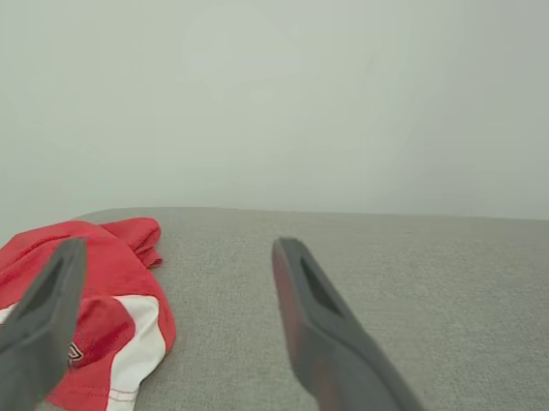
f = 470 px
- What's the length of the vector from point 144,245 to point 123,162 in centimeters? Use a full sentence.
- The straight-line distance between point 144,245 and point 123,162 is 27.2 centimetres.
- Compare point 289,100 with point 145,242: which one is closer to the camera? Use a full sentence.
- Measured from the camera, the closer of point 289,100 and point 145,242 is point 145,242.
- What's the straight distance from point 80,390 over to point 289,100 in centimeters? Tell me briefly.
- Straight-line distance, point 80,390 to point 289,100: 44.6 centimetres.
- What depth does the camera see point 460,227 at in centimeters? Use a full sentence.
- The range from the camera to point 460,227 is 47.6 centimetres.
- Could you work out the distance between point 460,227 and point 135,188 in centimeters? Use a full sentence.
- Point 460,227 and point 135,188 sit about 41.5 centimetres from each other.
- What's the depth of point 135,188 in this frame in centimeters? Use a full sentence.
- The scene depth at point 135,188 is 66.0 centimetres.
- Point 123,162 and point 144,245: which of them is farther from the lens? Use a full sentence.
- Given point 123,162 and point 144,245, the farther one from the lens is point 123,162.
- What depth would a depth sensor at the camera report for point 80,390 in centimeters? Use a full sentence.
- The distance from the camera to point 80,390 is 26.1 centimetres.
